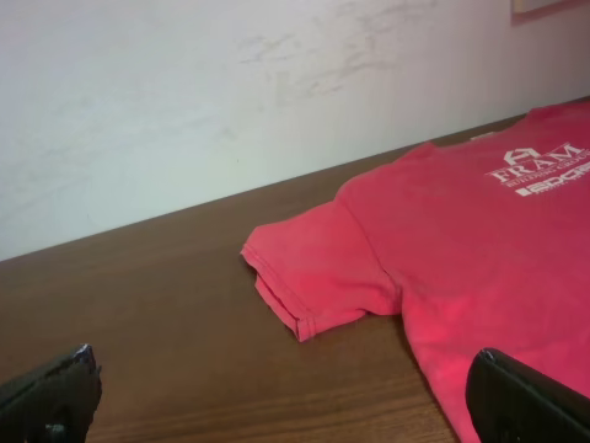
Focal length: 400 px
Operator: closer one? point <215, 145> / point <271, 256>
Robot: point <271, 256>
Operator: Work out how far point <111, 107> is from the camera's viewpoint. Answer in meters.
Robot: 0.561
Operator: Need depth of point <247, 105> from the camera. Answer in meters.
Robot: 0.573
